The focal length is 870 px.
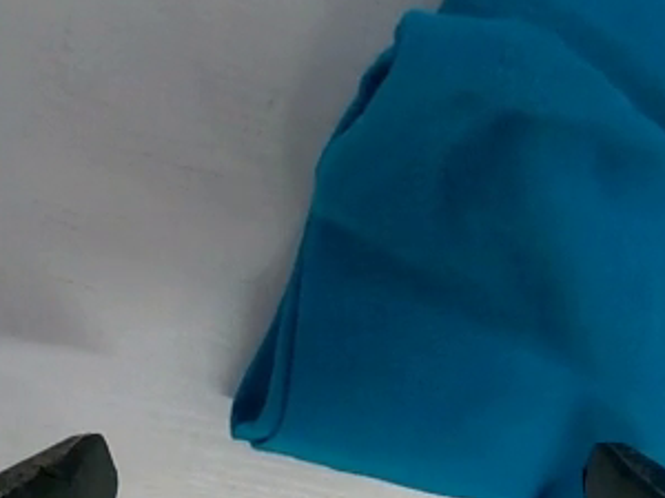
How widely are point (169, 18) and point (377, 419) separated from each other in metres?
0.084

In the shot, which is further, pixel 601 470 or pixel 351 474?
pixel 351 474

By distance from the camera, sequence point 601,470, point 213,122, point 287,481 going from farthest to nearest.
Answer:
point 287,481 > point 213,122 > point 601,470

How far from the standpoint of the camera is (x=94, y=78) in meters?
0.150

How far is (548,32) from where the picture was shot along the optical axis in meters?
0.151

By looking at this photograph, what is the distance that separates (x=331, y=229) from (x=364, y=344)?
0.080 feet

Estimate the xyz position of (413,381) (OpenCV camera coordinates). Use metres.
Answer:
(0.016, 0.027, 0.172)

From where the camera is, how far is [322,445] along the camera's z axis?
17.2 cm

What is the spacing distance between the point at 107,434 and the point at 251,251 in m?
0.052

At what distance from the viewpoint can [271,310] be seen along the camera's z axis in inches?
6.78

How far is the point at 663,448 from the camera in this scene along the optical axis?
7.39 inches

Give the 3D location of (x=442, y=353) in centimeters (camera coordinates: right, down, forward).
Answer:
(2.2, 2.1, 17.1)

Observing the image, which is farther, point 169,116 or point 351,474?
point 351,474

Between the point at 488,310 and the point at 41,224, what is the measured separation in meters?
0.084

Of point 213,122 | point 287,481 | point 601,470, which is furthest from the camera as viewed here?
point 287,481

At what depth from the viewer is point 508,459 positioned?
0.182 meters

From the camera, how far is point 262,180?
0.160m

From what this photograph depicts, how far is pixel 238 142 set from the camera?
0.157 meters

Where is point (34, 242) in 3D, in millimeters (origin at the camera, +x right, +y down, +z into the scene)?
(-54, -1, 161)

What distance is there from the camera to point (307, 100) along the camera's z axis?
0.155 metres

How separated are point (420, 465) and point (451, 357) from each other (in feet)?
0.085

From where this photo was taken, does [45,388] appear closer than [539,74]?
No
